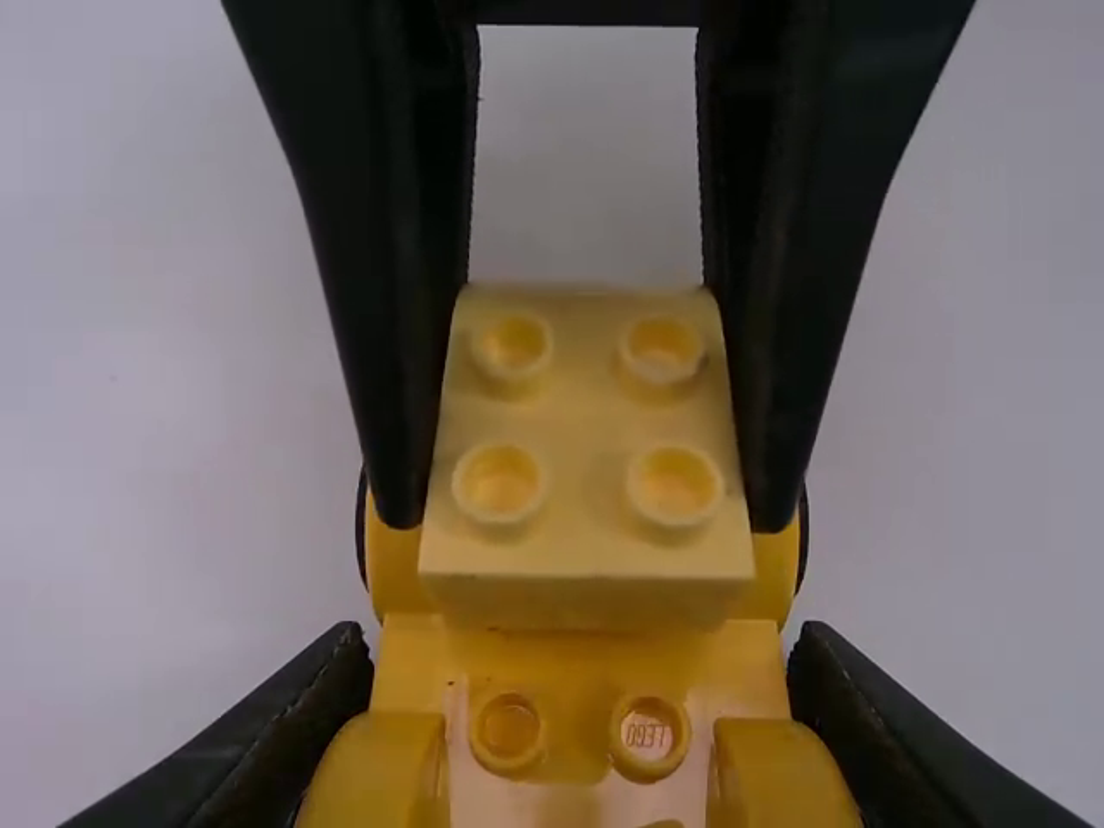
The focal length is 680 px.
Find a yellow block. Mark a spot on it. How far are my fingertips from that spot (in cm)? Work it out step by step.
Where the fingertips would meet: pixel (570, 664), depth ≈ 9.5 cm
Yellow block: pixel (589, 509), depth ≈ 6.9 cm
Ahead = object depth - fingertip depth = 6.9 - 9.5 = -2.6 cm
Right of the fingertips ≈ 0.2 cm
Down from the fingertips ≈ -2.5 cm
Straight-line distance = √(ahead² + right² + down²) = √((-2.6)² + 0.2² + (-2.5)²) = 3.6 cm
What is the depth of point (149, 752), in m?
0.10
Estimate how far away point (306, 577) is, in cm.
11.6
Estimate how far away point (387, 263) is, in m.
0.06
